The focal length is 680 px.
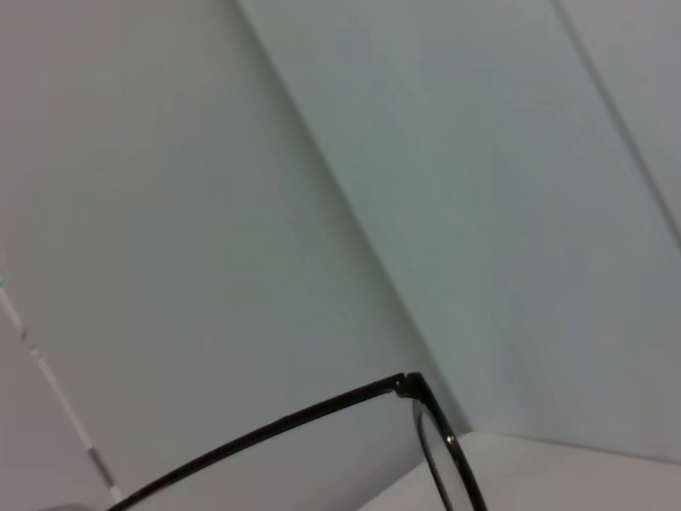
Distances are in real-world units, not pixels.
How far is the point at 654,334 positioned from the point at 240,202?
1.474 ft

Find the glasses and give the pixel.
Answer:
(429, 443)

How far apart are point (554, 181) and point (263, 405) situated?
41.3 cm

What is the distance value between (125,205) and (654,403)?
1.762ft

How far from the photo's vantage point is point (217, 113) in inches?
30.38

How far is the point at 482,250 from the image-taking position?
66.2cm

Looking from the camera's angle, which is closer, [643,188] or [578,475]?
[643,188]

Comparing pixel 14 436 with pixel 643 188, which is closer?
pixel 643 188

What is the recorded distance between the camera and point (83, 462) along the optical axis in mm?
692

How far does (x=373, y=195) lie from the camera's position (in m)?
0.782

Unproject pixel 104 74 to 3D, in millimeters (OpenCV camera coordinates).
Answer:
(-244, -188, 720)

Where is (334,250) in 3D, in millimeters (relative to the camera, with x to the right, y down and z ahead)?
(-7, -6, 819)

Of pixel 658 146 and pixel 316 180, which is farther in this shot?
pixel 316 180

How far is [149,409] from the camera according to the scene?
2.358 ft

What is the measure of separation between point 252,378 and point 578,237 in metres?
0.393

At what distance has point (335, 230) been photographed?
822 millimetres

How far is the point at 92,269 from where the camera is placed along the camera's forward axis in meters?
0.706

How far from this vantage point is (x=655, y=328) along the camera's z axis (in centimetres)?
52.2
